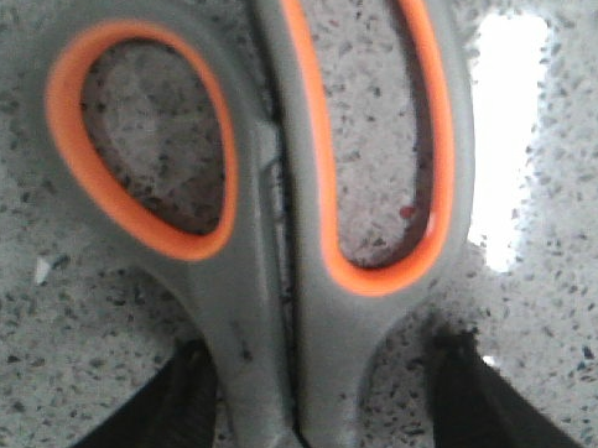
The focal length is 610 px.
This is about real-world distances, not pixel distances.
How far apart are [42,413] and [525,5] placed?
124 millimetres

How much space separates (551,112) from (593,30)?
0.053 ft

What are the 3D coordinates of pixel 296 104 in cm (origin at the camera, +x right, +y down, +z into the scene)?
(0.0, -2.1, 10.5)

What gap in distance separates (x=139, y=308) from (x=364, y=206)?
50 millimetres

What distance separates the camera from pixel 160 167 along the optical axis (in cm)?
12.0

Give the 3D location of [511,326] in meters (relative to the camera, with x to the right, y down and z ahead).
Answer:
(0.043, 0.021, 0.121)

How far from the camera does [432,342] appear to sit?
0.405ft

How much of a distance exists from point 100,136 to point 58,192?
0.048 ft

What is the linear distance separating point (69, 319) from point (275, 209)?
1.91 inches

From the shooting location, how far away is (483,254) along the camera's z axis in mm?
119

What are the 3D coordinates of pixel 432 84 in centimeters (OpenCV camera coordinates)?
(2.3, -2.4, 10.5)

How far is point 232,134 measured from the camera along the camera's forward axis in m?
0.11

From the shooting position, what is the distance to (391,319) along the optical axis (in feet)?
0.37

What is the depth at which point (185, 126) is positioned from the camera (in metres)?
0.12

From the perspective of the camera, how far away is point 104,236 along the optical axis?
0.367 feet

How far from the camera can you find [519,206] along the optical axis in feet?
0.38

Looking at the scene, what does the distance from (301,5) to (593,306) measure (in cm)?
8.1

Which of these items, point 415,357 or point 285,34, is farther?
point 415,357

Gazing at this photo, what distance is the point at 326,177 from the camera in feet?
0.35
